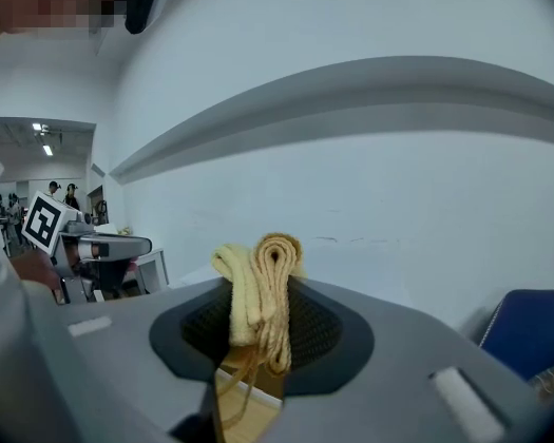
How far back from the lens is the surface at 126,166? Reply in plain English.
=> It's roughly 1101 millimeters from the lens.
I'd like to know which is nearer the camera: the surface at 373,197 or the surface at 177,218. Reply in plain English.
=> It's the surface at 373,197.
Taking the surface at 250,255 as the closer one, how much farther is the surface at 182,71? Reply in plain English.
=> My estimate is 415 millimeters.
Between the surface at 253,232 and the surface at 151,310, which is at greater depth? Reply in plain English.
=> I'd go with the surface at 253,232.
